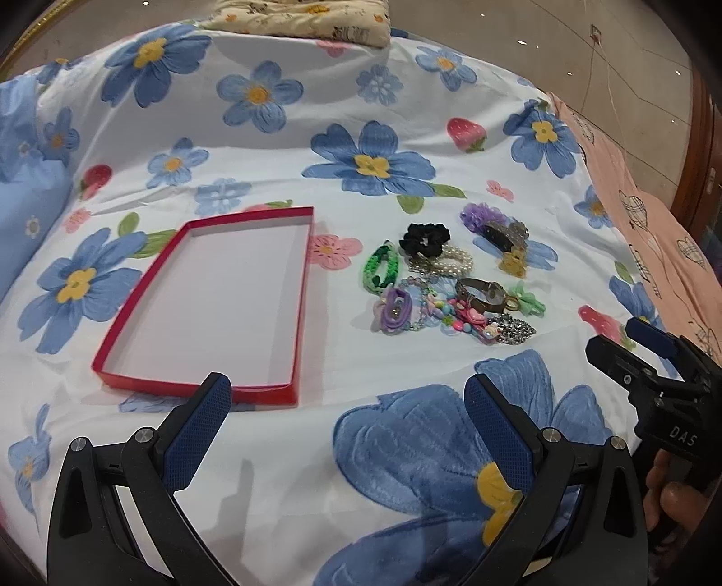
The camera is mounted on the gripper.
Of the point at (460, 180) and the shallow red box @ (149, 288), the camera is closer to the shallow red box @ (149, 288).
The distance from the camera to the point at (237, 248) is three hundred sixty millimetres.
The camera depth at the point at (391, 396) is one hundred seventy-seven millimetres.
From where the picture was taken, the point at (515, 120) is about five hundred fifty-one millimetres away.
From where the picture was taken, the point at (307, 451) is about one hundred fifty millimetres away.
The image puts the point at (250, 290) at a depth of two hundred ninety-seven millimetres.
